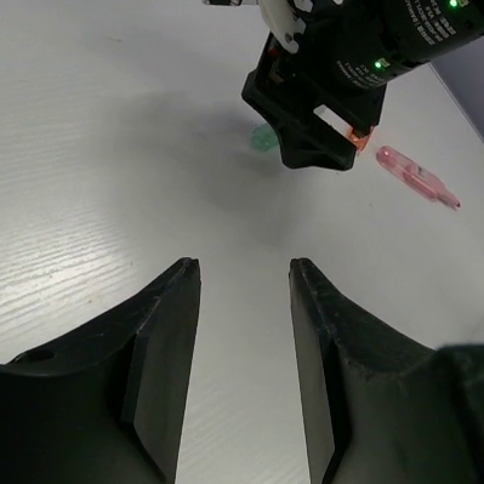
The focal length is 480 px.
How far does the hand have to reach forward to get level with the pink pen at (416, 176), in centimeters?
26.7 centimeters.
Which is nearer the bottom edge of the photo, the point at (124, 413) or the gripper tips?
The point at (124, 413).
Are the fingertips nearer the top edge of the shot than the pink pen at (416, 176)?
No.
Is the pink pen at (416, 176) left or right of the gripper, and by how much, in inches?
Right: 6.8 inches.
